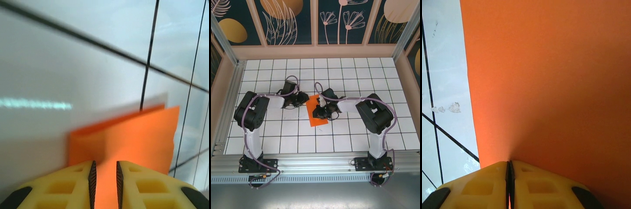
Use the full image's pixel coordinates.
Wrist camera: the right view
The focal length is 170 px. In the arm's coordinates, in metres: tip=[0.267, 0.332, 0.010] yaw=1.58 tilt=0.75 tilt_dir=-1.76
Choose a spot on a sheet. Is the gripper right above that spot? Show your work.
Sheet: pixel (555, 78)
Where the gripper would land: (513, 168)
Offset right in the picture ~ 0.022 m
Offset up in the picture ~ 0.052 m
Picture right, in the arm's axes = (cos(yaw), sin(yaw)) = (cos(1.58), sin(1.58)) = (-0.009, 1.000)
Picture up, in the arm's axes = (-sin(yaw), cos(yaw)) = (-1.000, -0.009)
Move = offset right * picture right + offset up * picture up = 0.022 * (-0.009, 1.000) + 0.052 * (-1.000, -0.009) = (-0.052, 0.022) m
New position = tip + move = (0.267, 0.332) + (-0.052, 0.022) = (0.215, 0.354) m
Distance to move = sqrt((-0.052)**2 + 0.022**2) = 0.056 m
Lined up (within 0.02 m)? 0.056 >= 0.02, so no
